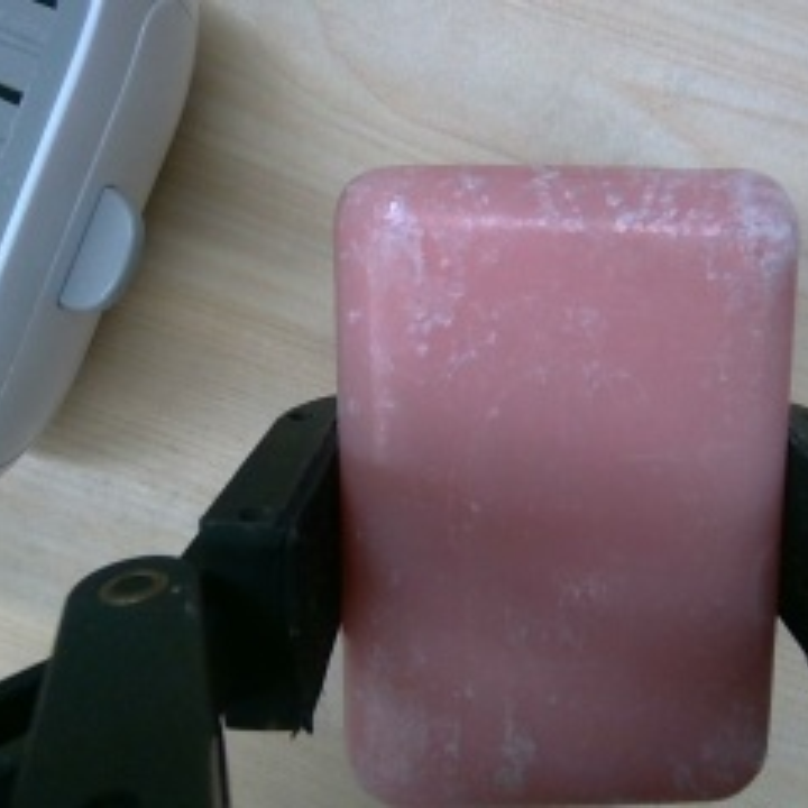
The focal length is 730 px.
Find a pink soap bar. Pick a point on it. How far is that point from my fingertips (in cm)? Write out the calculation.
Where the fingertips would meet: at (544, 446), depth ≈ 11.2 cm
Pink soap bar: at (570, 294), depth ≈ 7.5 cm
Forward = object depth − fingertip depth = 7.5 − 11.2 = -3.7 cm
Right of the fingertips ≈ 0.0 cm
Down from the fingertips ≈ -1.8 cm
Distance = √(forward² + right² + down²) = √((-3.7)² + 0.0² + (-1.8)²) = 4.1 cm
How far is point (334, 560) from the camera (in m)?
0.082
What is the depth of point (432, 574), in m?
0.079
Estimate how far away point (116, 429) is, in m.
0.160
